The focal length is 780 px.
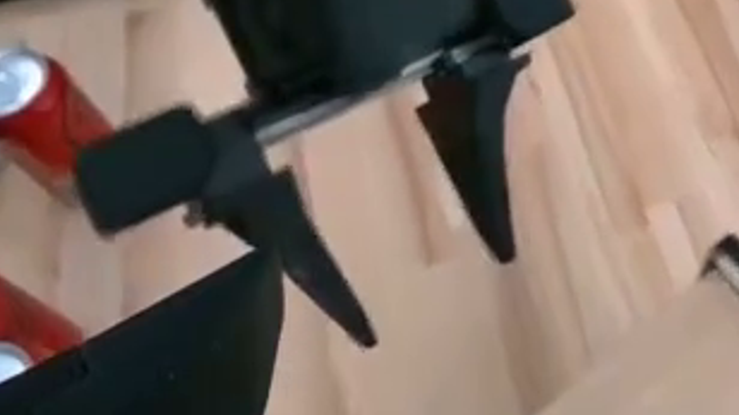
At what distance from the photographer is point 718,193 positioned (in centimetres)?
53.1

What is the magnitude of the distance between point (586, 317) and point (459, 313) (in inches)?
3.32

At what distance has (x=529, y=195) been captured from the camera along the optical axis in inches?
21.79

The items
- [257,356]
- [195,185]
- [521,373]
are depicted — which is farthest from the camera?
[521,373]

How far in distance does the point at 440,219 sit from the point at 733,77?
0.255 metres

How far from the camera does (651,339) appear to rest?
1.156ft

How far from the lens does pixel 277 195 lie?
9.96 inches

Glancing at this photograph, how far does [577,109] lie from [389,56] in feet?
1.296

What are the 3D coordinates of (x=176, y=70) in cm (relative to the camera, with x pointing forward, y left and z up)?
(65.1, 15.7, 11.3)

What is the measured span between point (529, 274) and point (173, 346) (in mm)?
469

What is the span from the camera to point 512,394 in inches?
19.54

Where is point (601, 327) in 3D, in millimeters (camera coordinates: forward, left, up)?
(505, -153, -79)

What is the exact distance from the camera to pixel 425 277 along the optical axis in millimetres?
540

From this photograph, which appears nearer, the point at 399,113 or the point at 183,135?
the point at 183,135

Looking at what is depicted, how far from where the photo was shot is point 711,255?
1.139ft

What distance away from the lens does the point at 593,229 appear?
0.535 m

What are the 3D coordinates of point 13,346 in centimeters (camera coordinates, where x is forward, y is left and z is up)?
(43.0, 18.3, -7.1)

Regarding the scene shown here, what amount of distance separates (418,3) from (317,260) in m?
0.096

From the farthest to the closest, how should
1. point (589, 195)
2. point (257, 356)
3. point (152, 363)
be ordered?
point (589, 195)
point (257, 356)
point (152, 363)

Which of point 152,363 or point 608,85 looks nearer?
point 152,363

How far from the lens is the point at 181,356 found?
0.079 m

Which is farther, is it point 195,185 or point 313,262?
point 313,262
